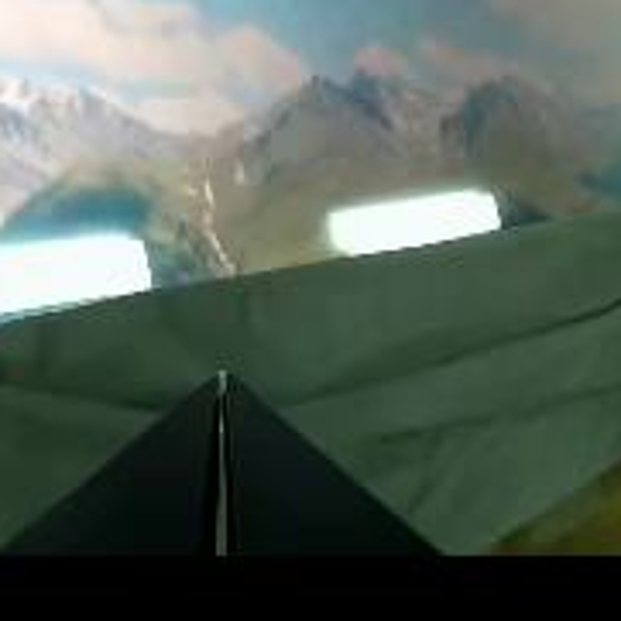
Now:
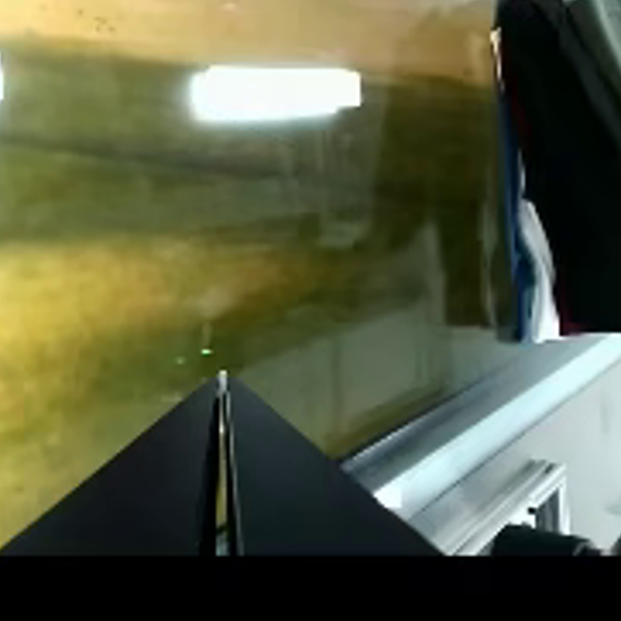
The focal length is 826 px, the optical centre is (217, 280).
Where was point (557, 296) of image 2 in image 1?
out of view
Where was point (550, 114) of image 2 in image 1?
out of view
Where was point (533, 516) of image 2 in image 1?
out of view
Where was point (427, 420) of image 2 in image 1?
out of view
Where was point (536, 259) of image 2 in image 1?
out of view
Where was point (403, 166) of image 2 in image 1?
out of view
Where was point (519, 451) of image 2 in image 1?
out of view
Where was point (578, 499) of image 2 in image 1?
out of view
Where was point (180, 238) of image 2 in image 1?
out of view
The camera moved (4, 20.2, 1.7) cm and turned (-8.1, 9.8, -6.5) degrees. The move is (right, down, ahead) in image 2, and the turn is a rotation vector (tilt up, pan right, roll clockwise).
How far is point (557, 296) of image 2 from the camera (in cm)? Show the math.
Same point in image 1: out of view, so can't triangulate
Depth: about 83.5 cm
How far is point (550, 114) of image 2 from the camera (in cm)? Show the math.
Same point in image 1: out of view, so can't triangulate
Depth: about 76.1 cm
